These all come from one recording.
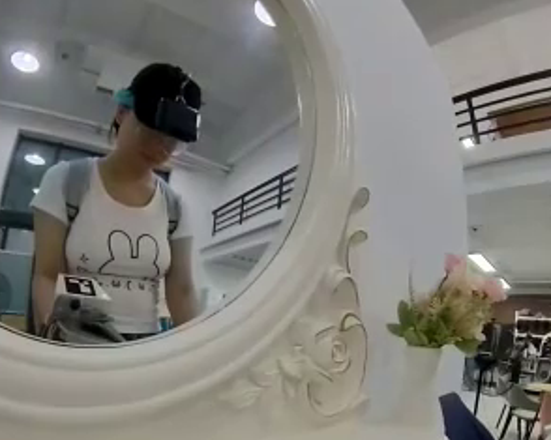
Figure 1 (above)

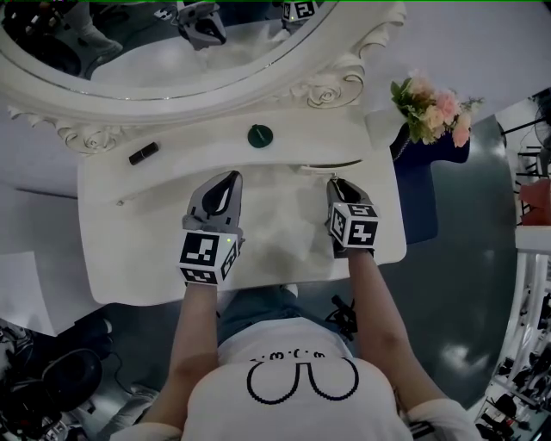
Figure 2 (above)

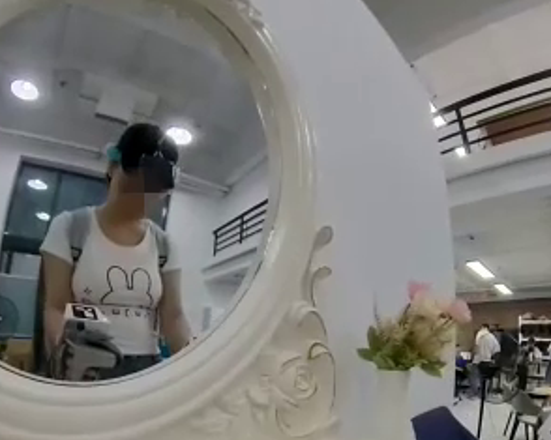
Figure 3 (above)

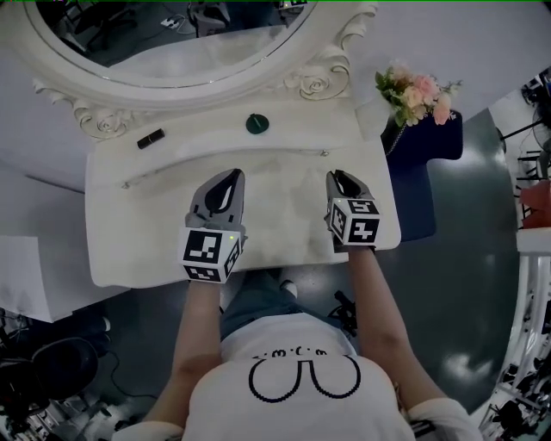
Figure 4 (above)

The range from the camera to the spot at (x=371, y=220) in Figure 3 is 56.2 centimeters.
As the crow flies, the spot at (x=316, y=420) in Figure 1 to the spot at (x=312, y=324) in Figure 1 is 11.7 centimeters.
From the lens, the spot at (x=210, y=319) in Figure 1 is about 22.7 centimeters away.
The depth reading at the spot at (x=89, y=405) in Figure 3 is 18.0 centimeters.
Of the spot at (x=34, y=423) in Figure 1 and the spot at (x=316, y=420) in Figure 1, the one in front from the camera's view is the spot at (x=34, y=423) in Figure 1.
